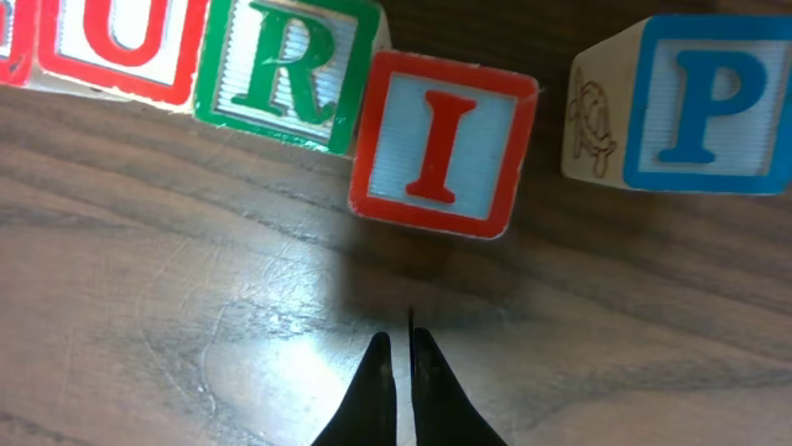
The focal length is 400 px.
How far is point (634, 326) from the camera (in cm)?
10.9
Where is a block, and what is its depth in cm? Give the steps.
Pixel: (447, 123)
Edges: (427, 228), (458, 62)
Apparent span = sqrt((458 - 427)**2 + (228 - 62)**2) = 169 px
Real span ~ 3.0 cm
Distance = focal length * real span / apparent span = 400 * 3.0 / 169 = 7.1 cm
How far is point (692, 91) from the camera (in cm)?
6.9
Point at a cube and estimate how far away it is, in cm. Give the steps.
Pixel: (290, 50)
Edges: (203, 51), (365, 80)
Apparent span = sqrt((365 - 203)**2 + (80 - 51)**2) = 165 px
Real span ~ 3.0 cm
Distance = focal length * real span / apparent span = 400 * 3.0 / 165 = 7.3 cm
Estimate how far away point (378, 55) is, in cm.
7.0
